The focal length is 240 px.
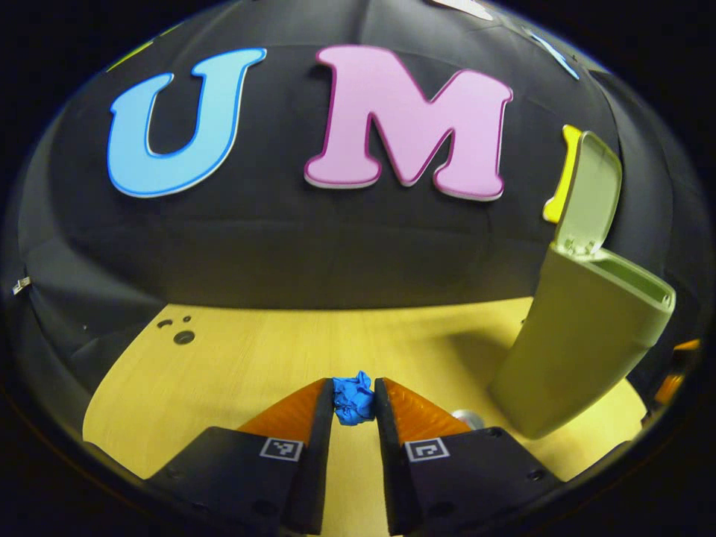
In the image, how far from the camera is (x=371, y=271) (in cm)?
47.7

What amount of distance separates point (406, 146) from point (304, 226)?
23.3cm

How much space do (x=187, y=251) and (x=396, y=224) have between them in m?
0.41

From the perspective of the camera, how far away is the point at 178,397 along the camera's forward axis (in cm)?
26.1

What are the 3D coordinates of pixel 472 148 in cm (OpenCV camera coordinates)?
(20.5, -24.6, 34.2)

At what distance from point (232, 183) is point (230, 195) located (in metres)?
0.02

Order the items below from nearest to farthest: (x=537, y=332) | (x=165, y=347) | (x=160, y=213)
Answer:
(x=537, y=332) < (x=160, y=213) < (x=165, y=347)

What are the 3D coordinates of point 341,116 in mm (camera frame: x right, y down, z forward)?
(-23, -270, 303)

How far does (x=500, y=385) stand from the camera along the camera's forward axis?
29.9cm

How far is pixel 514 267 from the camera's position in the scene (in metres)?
0.51

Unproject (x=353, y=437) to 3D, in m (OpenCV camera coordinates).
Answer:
(-0.005, 0.268, 0.256)

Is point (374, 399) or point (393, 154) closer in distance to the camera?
point (374, 399)

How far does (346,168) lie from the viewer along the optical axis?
0.35 metres

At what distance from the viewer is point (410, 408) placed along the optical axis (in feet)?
0.30

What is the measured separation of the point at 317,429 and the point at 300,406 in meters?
0.02

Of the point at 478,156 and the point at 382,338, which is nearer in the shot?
the point at 478,156

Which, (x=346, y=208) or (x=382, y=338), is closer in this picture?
(x=346, y=208)

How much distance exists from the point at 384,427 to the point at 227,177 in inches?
16.50

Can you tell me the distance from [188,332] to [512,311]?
33.11 inches

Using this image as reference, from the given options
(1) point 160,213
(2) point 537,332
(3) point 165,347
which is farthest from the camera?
(3) point 165,347

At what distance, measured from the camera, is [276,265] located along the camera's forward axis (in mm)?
443

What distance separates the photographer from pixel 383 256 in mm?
457

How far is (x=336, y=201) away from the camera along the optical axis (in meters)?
0.38
